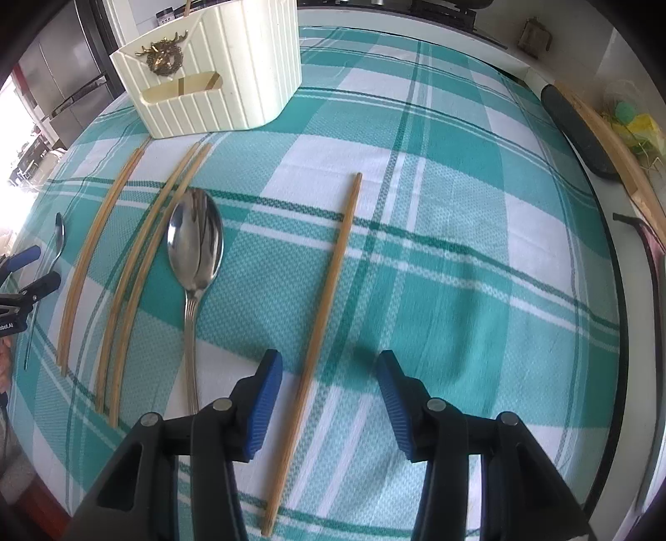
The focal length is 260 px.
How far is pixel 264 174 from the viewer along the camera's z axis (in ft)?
0.55

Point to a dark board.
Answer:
[582, 128]

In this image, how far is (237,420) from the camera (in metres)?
0.07

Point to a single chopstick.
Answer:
(329, 300)

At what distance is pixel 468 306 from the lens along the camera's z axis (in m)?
0.13

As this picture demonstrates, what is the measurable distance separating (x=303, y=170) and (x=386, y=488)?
0.20 meters

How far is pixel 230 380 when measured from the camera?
12.1 centimetres

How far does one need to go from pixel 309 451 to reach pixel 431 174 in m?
0.20

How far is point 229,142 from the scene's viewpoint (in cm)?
18.4

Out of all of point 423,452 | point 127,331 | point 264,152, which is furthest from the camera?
point 264,152

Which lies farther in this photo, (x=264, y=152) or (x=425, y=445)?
(x=264, y=152)

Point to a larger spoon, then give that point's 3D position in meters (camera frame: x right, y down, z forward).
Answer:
[193, 249], at (-0.077, -0.022, 0.131)

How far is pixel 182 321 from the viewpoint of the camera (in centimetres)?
13.2

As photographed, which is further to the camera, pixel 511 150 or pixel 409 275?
pixel 511 150

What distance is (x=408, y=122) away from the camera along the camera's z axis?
192 millimetres

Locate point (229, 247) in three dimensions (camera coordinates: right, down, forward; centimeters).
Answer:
(-6.1, -2.5, 14.7)

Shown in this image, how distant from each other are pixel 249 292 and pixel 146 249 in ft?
0.30

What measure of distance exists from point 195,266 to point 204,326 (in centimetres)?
3.5

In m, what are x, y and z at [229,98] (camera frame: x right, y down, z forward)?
(-0.080, -0.154, 0.155)

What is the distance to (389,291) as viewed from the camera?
136mm
